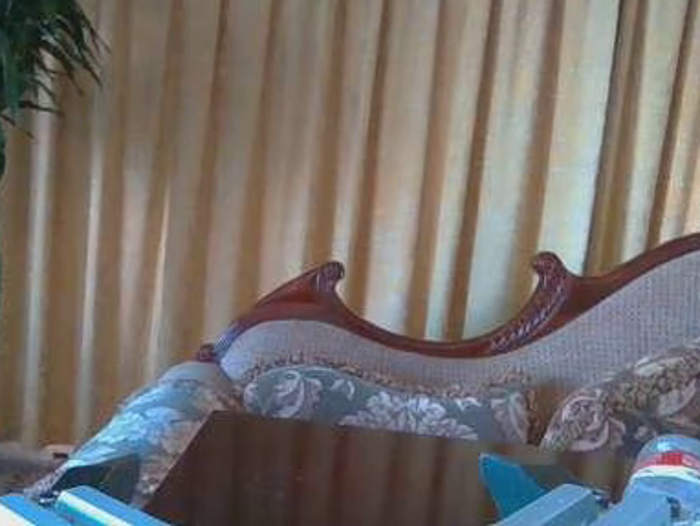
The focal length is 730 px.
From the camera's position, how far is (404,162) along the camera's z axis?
96.11 inches

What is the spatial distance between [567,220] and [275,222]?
0.954 metres

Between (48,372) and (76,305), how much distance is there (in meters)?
0.268

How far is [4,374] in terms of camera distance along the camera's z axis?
2.443 metres

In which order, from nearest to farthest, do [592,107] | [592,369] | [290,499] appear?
[290,499] < [592,369] < [592,107]

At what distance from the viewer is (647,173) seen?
2.478 meters

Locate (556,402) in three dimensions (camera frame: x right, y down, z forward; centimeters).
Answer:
(49.3, 33.6, 177.6)

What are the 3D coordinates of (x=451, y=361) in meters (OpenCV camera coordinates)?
(0.261, 0.257, 1.899)

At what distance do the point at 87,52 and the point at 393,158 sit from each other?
101.8 centimetres

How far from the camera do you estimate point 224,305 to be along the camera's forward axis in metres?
2.486

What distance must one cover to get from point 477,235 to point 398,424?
3.194 feet

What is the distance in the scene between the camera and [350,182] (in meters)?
2.448

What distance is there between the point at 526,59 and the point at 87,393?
6.122 feet

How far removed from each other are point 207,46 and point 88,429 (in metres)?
1.382

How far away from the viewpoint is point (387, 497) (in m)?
0.599

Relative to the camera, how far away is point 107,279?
96.69 inches

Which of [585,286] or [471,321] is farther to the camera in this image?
[471,321]

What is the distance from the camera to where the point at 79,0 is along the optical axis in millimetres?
2369

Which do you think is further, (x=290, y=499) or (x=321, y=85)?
(x=321, y=85)

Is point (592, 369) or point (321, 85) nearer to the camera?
point (592, 369)

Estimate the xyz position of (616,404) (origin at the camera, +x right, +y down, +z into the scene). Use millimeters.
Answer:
(598, 320, 1677)

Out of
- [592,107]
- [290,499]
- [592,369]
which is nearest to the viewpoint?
[290,499]

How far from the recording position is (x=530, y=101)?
7.966 ft
